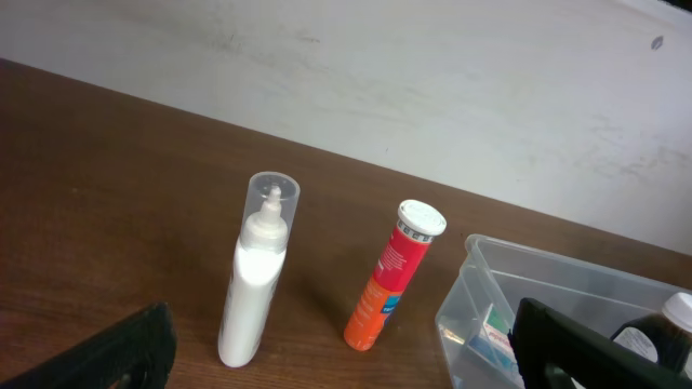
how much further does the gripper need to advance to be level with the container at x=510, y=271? 192mm
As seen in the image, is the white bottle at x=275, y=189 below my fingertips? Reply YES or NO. NO
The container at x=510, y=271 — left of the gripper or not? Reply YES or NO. NO
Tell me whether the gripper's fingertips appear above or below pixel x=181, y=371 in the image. Above
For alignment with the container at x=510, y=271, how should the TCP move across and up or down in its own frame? Right 154mm, down 136mm
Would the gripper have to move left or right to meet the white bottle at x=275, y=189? Left
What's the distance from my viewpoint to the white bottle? 201mm
